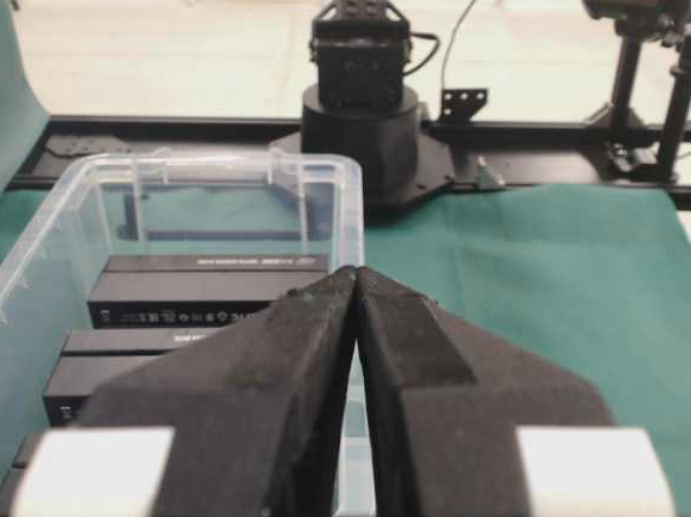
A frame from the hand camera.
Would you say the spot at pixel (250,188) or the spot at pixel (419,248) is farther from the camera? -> The spot at pixel (419,248) is deeper.
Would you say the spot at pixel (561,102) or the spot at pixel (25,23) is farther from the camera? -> The spot at pixel (25,23) is deeper.
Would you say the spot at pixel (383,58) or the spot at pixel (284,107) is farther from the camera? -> The spot at pixel (284,107) is deeper.
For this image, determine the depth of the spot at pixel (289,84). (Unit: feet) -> Roughly 7 feet.
